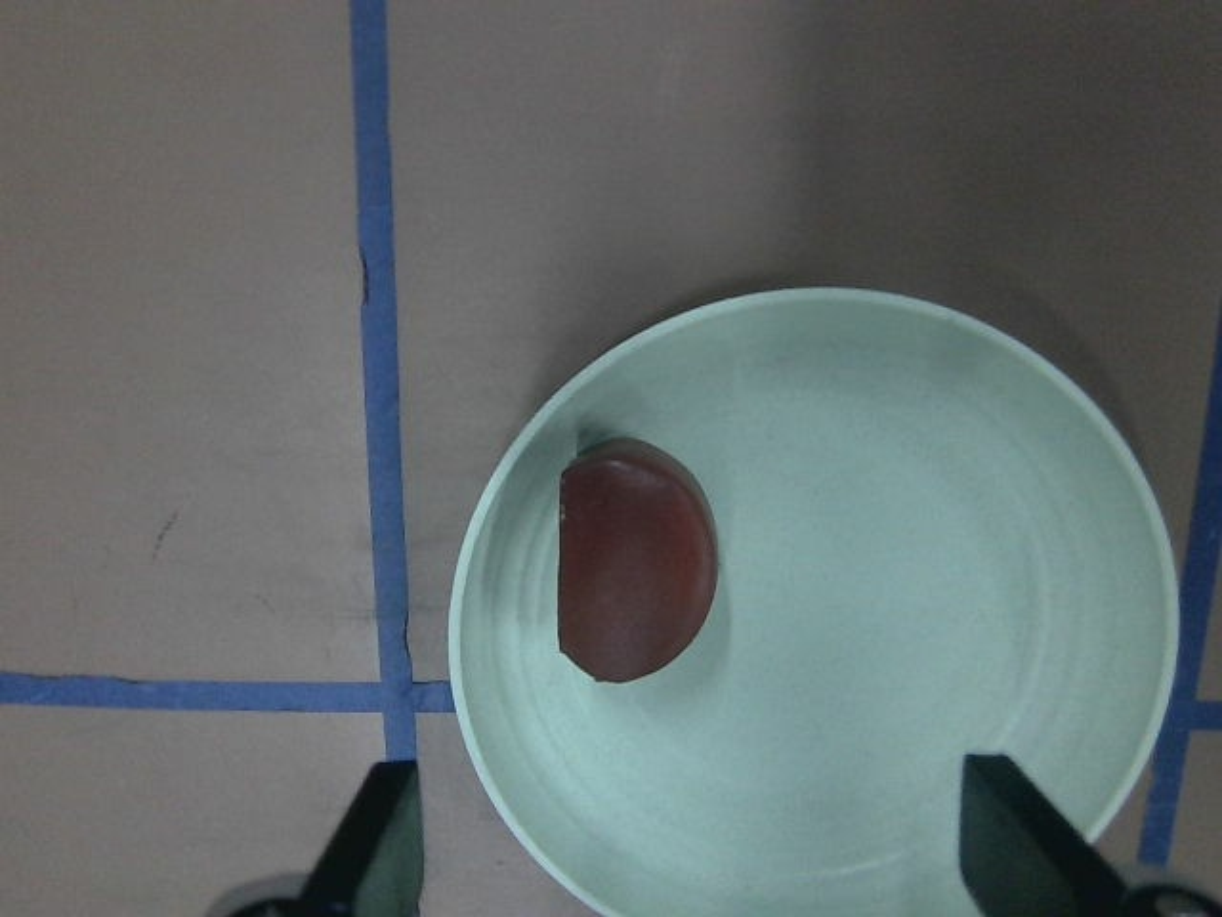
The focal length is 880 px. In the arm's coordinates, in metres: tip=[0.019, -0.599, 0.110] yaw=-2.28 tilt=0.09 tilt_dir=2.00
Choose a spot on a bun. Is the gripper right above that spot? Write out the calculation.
Bun: pixel (634, 558)
Where the gripper would land: (674, 631)
Gap right in the picture: about -0.011 m
Gap up in the picture: about 0.020 m
Picture right, in the arm's axes = (cos(yaw), sin(yaw)) = (cos(-2.28), sin(-2.28)) = (-0.651, -0.759)
Picture up, in the arm's axes = (-sin(yaw), cos(yaw)) = (0.759, -0.651)
Move = gap right * picture right + gap up * picture up = -0.011 * (-0.651, -0.759) + 0.020 * (0.759, -0.651) = (0.022, -0.005) m
Target = tip + move = (0.019, -0.599) + (0.022, -0.005) = (0.041, -0.604) m
Distance to move = sqrt(0.022^2 + (-0.005)^2) = 0.023 m
Lined up (within 0.02 m)? 0.023 >= 0.02, so no
